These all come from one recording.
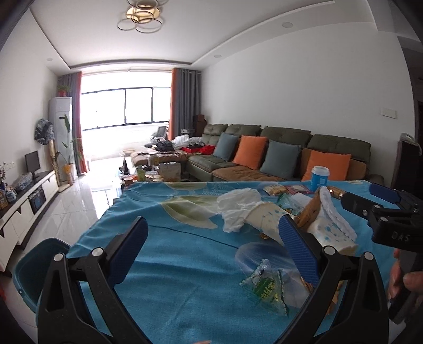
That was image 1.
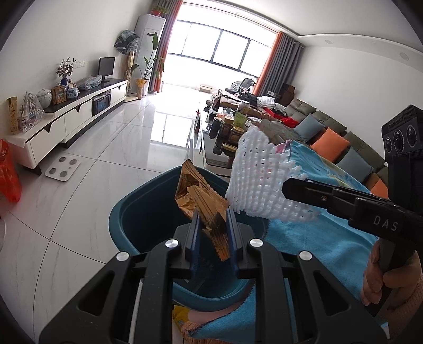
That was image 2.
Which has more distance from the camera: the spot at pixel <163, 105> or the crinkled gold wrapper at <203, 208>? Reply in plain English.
The spot at pixel <163, 105>, I'd say.
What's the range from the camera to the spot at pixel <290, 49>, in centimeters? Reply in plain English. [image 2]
Its depth is about 258 centimetres.
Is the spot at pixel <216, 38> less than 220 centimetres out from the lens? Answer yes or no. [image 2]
no
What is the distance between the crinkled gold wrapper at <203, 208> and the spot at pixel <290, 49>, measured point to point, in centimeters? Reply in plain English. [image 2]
Around 405 centimetres, point to point.
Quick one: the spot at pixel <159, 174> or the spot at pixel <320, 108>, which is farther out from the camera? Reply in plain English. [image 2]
The spot at pixel <320, 108> sits farther back.
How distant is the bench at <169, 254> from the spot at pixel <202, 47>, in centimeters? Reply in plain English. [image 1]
Straight line: 316 centimetres.
